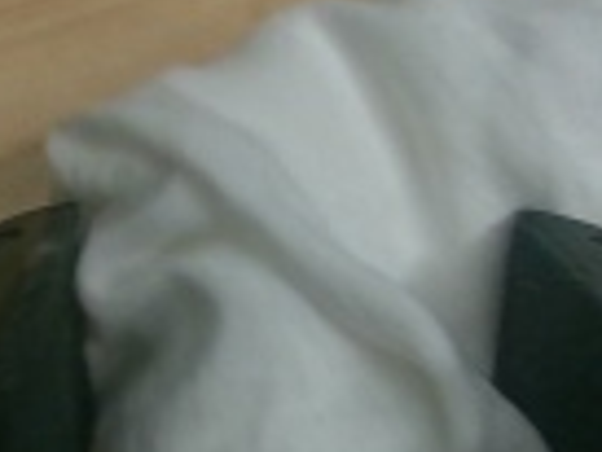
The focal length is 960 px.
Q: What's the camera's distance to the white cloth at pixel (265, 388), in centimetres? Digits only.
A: 8.8
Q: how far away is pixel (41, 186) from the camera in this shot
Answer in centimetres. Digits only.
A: 11.3
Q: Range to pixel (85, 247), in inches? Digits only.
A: 3.7
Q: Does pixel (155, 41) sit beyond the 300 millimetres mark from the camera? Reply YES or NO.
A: NO
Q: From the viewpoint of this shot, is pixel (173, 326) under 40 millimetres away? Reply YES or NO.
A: NO
